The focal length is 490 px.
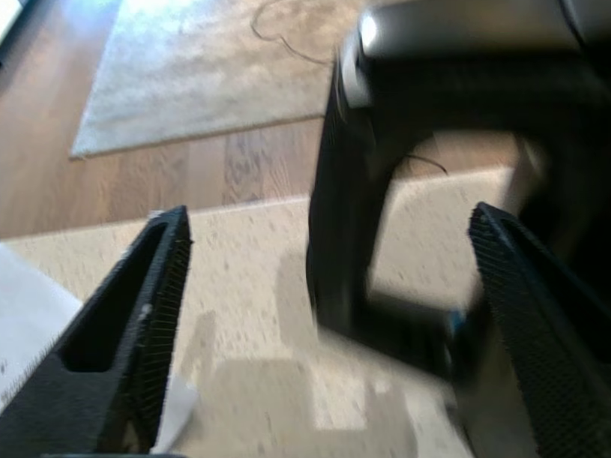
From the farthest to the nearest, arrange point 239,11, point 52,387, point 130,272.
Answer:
1. point 239,11
2. point 130,272
3. point 52,387

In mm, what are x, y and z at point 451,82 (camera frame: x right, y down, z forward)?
(27, -28, 93)

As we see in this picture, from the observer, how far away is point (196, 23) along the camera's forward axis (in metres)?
2.223

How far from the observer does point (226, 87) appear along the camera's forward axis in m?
1.867

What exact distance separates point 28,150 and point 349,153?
6.773 ft

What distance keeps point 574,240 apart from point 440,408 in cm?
14.9

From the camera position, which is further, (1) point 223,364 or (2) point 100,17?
(2) point 100,17

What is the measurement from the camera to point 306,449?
0.746ft

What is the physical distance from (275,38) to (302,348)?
196.0 cm

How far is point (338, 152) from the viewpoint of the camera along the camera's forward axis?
115 millimetres

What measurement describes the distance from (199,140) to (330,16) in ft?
2.708

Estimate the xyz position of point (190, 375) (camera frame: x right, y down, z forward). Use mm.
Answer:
(-63, 79, 258)

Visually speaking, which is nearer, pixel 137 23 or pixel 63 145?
pixel 63 145

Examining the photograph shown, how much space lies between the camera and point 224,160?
5.322 ft

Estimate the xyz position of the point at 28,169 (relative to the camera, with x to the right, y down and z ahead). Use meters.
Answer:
(-1.035, -0.224, 1.771)

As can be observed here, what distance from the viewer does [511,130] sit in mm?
96

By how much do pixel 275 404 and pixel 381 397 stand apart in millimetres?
53

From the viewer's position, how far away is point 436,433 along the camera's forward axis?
0.224 meters

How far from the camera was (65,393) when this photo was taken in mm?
70

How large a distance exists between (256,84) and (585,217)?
184.6cm

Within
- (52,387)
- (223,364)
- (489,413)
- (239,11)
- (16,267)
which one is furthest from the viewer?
(239,11)

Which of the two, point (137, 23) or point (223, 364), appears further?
point (137, 23)

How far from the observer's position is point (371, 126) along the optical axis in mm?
102
